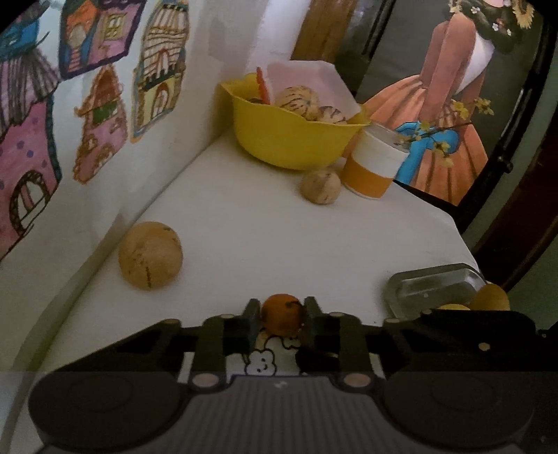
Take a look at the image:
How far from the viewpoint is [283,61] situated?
27.5cm

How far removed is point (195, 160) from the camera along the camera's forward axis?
304mm

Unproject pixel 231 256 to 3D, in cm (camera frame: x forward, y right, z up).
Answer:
(21.1, -4.1, -1.1)

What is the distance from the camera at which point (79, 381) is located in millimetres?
45

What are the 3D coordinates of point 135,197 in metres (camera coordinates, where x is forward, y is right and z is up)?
(0.183, -0.117, 0.037)

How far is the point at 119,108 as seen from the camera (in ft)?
0.35

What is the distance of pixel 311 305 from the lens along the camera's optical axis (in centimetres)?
13.0

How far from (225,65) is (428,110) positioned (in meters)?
0.63

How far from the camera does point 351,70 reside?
546 mm

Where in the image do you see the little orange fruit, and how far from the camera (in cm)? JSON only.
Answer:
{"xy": [281, 313], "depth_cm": 15.8}

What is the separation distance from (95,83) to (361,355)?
15.4cm

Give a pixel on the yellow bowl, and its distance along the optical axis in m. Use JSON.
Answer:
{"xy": [296, 140], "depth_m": 0.288}

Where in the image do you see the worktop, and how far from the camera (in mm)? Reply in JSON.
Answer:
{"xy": [279, 231], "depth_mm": 254}

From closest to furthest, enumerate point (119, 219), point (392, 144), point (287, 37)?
1. point (119, 219)
2. point (392, 144)
3. point (287, 37)

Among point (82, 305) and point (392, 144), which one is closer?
point (82, 305)

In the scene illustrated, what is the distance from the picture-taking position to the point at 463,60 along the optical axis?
477 millimetres

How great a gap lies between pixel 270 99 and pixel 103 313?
0.27 meters

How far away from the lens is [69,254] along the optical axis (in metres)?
0.10

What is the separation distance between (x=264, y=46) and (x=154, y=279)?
43.2 cm

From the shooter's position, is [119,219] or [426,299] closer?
[119,219]
